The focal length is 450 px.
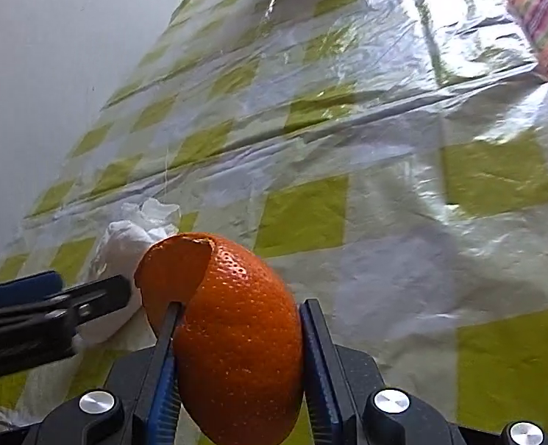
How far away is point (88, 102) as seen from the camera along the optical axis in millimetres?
860

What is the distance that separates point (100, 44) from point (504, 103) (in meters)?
0.906

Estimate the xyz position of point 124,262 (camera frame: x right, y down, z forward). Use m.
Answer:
(-0.091, 0.025, 0.266)

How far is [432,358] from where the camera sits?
0.547 feet

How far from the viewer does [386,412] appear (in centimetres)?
7.5

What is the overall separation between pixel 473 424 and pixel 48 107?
2.807 ft

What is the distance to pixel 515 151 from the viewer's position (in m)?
0.212

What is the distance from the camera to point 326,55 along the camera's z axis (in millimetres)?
392

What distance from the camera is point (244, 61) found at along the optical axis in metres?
0.478

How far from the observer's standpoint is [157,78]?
0.593m

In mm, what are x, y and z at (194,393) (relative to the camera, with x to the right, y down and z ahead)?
(-18, 39, 97)

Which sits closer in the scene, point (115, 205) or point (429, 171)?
point (429, 171)

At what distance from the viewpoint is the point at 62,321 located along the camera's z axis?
0.167m

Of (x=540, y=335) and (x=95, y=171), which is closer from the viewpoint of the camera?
(x=540, y=335)

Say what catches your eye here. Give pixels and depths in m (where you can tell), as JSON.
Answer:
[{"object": "orange peel", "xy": [238, 351], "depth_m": 0.097}, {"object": "wad", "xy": [128, 262]}]

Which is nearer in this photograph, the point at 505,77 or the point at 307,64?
the point at 505,77

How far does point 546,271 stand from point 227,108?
323 mm
